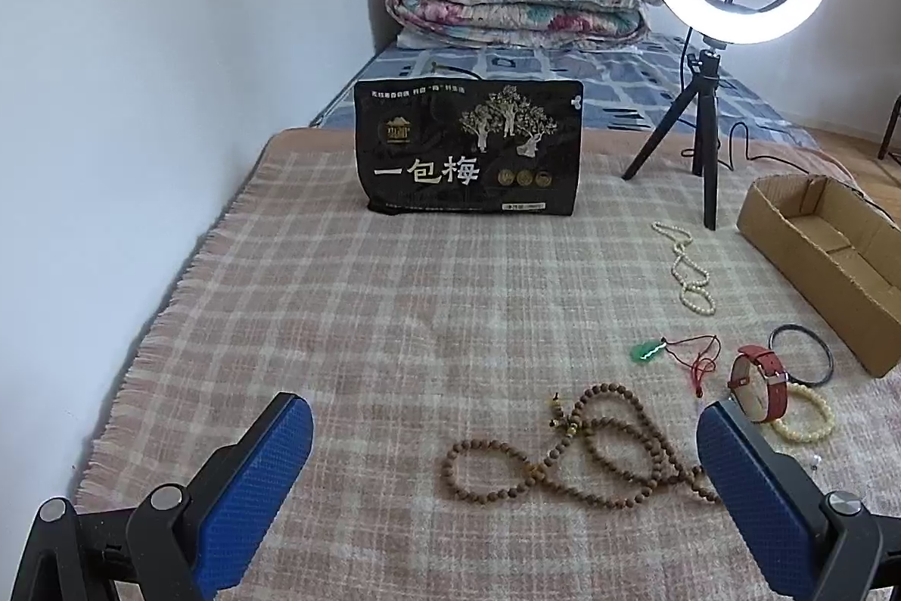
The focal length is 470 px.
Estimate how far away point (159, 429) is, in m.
0.28
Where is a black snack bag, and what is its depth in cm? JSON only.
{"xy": [436, 144], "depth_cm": 47.2}
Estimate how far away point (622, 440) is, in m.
0.30
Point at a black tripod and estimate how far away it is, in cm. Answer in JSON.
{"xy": [706, 68], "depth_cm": 45.3}
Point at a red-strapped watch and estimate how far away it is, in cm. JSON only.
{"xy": [752, 356], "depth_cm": 29.7}
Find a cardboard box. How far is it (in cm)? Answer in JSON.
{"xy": [890, 287], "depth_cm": 41.1}
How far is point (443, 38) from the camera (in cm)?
114.3
